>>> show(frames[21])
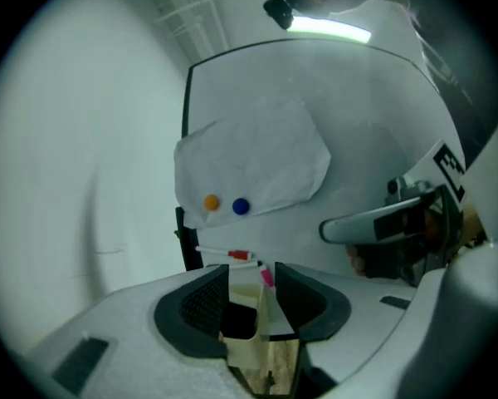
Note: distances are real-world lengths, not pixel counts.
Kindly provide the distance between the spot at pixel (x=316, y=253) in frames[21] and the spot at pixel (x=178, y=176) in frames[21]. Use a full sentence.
A straight line from the spot at pixel (x=316, y=253) in frames[21] to the spot at pixel (x=178, y=176) in frames[21] would be 0.308 m long.
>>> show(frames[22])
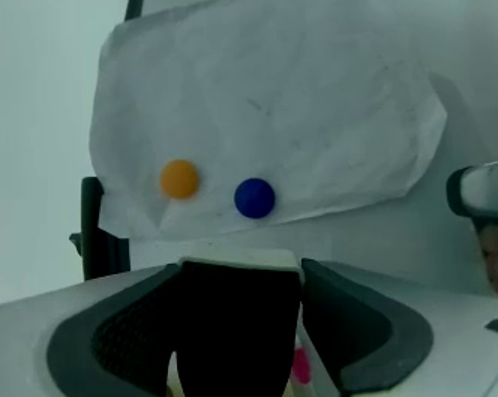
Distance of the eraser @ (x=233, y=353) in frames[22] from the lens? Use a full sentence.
From the lens, the eraser @ (x=233, y=353) in frames[22] is about 0.109 m away.
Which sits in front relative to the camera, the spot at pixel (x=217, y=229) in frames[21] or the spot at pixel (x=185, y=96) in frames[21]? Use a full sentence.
Out of the spot at pixel (x=217, y=229) in frames[21] and the spot at pixel (x=185, y=96) in frames[21], closest to the camera is the spot at pixel (x=217, y=229) in frames[21].
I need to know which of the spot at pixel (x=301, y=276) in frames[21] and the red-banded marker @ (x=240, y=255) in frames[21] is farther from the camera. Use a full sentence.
When the spot at pixel (x=301, y=276) in frames[21] and the red-banded marker @ (x=240, y=255) in frames[21] are compared by camera distance, the farther is the red-banded marker @ (x=240, y=255) in frames[21].
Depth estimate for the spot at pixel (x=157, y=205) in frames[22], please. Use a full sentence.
Judging by eye, the spot at pixel (x=157, y=205) in frames[22] is 0.168 m from the camera.
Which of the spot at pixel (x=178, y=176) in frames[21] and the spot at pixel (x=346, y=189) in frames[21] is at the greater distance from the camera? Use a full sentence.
Looking at the spot at pixel (x=178, y=176) in frames[21] and the spot at pixel (x=346, y=189) in frames[21], the one further back is the spot at pixel (x=178, y=176) in frames[21].
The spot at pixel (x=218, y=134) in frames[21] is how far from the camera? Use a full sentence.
Relative to the camera, the spot at pixel (x=218, y=134) in frames[21] sits at a depth of 0.236 m.
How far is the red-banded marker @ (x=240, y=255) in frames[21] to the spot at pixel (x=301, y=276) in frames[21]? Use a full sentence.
The distance from the red-banded marker @ (x=240, y=255) in frames[21] to the spot at pixel (x=301, y=276) in frames[21] is 0.154 m.
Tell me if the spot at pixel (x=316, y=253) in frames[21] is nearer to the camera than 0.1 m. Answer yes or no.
No.
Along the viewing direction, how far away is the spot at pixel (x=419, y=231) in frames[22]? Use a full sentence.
The spot at pixel (x=419, y=231) in frames[22] appears at a camera distance of 0.169 m.
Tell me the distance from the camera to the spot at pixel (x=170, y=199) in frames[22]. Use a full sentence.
Judging by eye, the spot at pixel (x=170, y=199) in frames[22] is 0.169 m from the camera.
